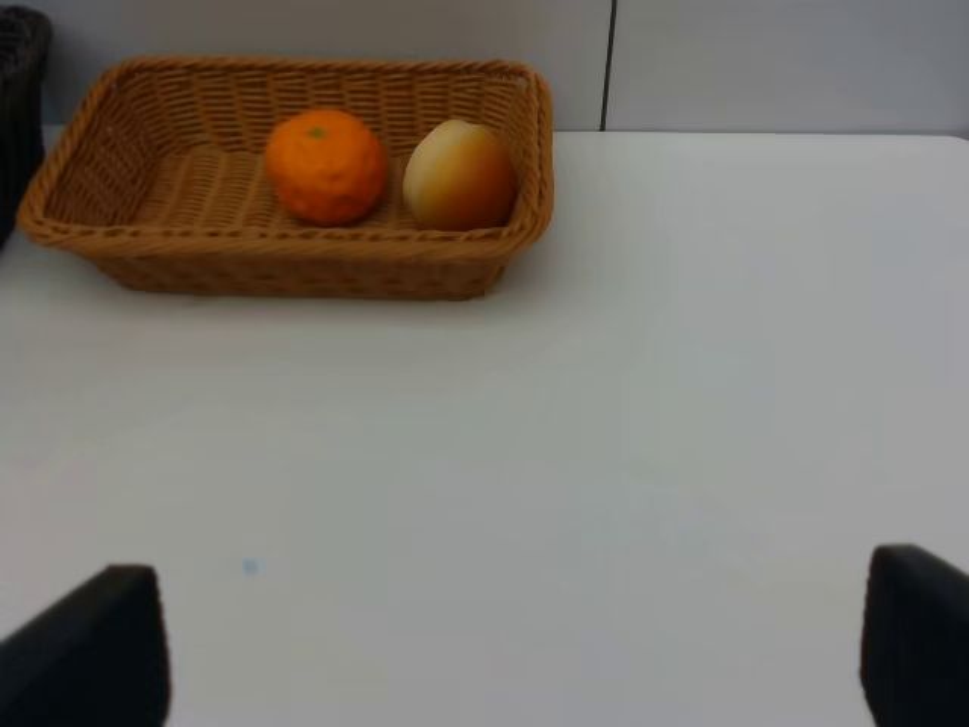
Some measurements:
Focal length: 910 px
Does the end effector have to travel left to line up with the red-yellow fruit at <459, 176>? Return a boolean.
true

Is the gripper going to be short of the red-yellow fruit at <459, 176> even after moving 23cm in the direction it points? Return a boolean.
true

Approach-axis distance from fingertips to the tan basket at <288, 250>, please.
0.383m

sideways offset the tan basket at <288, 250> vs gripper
left 0.108m

